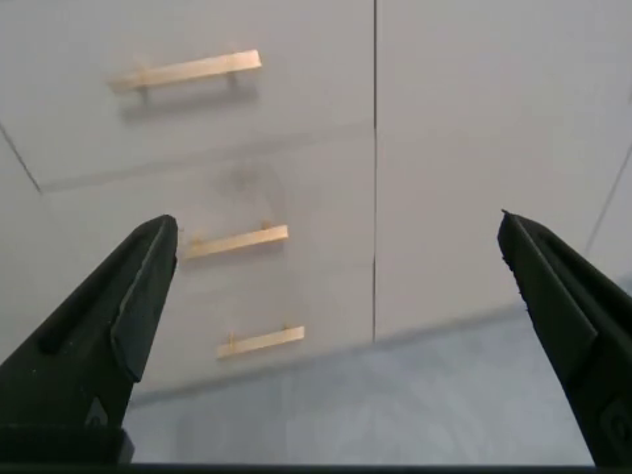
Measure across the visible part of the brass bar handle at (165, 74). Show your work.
Actual size ≈ 15.1 cm
Opposite edges: (109, 85), (260, 58)
Size in pixels = √((260 - 109)² + (85 - 58)²) = 153 px
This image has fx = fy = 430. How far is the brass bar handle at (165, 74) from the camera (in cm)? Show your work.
Distance from the camera = focal length · actual size / size in pixels = 430 · 15.1 / 153 = 42.4 cm
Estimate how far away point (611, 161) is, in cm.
67.4
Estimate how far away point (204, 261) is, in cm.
60.9
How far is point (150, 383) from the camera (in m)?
0.781
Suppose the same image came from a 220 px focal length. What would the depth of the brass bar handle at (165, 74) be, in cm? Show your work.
Distance from the camera = focal length · actual size / size in pixels = 220 · 15.1 / 153 = 21.7 cm
